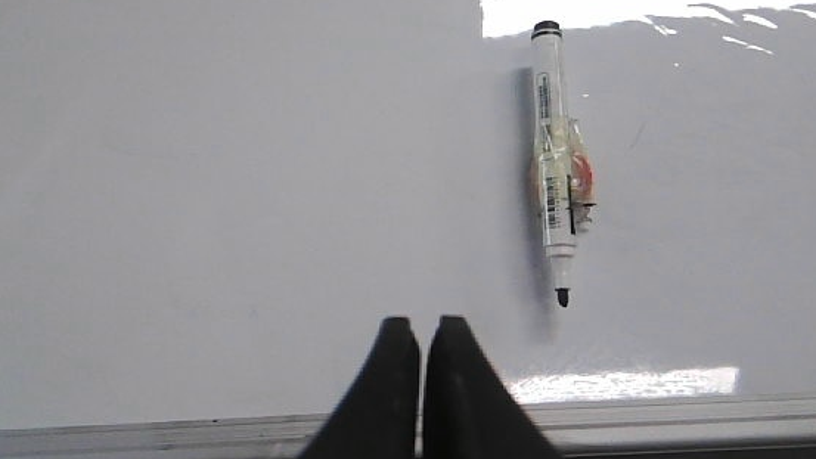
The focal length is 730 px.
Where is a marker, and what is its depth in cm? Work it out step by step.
Position in the image: (562, 166)
Edges: (555, 22), (569, 295)
Size in the image = sqrt((569 - 555)**2 + (295 - 22)**2) = 273 px
Actual size ~ 13.1 cm
Depth = focal length * actual size / size in the image = 730 * 13.1 / 273 = 35.0 cm
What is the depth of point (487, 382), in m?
0.09
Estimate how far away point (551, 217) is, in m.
0.32
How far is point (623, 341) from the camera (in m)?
0.33
